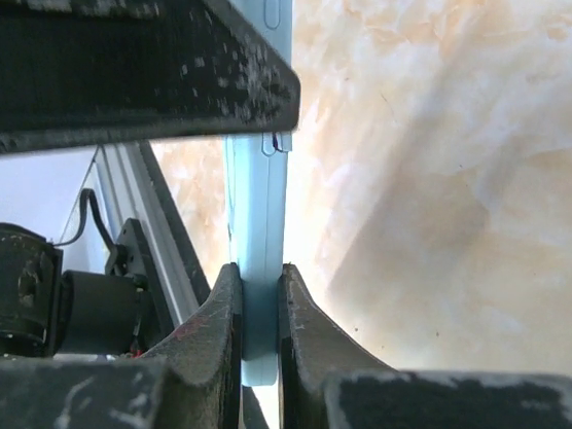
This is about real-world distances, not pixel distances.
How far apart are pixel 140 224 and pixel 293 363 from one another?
37.0 cm

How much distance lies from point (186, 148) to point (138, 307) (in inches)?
5.32

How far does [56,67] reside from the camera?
75 millimetres

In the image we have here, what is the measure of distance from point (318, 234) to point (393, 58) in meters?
0.093

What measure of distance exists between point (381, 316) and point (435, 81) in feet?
0.338

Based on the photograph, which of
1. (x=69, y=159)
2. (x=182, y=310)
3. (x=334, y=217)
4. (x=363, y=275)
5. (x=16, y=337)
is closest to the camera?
(x=363, y=275)

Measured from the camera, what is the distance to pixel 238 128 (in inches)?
3.69

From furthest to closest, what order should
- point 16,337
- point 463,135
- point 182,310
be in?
point 182,310 → point 16,337 → point 463,135

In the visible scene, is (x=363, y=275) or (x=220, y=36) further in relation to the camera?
(x=363, y=275)

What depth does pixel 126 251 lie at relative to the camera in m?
0.410

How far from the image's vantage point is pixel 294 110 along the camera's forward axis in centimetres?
9.9

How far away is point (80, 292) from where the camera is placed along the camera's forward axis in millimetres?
319

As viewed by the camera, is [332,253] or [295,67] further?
[295,67]

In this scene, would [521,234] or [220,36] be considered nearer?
[220,36]

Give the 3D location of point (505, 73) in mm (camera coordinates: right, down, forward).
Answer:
(82, -53, 167)

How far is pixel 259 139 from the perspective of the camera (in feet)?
0.368

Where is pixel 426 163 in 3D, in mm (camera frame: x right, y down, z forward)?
(59, -21, 187)

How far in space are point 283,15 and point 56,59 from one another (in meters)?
0.054

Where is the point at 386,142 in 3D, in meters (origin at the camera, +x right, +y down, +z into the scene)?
(0.046, -0.033, 0.206)

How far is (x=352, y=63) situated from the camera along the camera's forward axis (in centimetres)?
23.5

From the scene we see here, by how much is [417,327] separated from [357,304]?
3.2cm

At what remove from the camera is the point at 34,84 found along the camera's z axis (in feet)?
0.244

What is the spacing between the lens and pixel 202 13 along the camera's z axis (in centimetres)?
8.3
